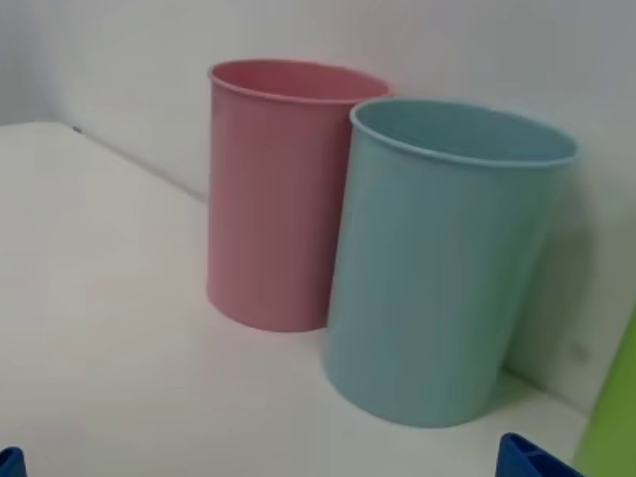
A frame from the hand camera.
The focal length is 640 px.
Which one is more distant from the lens: the light blue bin seen at [442, 262] or the pink bin seen at [283, 193]? Reply in plain English.
That's the pink bin.
Width of the light blue bin seen at [442, 262] please. Round it. Reply in plain English.
6 inches
What is the maximum extent of the light blue bin seen at [442, 262]? Round it. Reply in plain English.
It measures roughly 10 inches.
Give me the range from the camera to the lime green bin seen at [627, 405]. Round it. Reply in plain English.
The lime green bin seen at [627, 405] sits about 14 inches away.
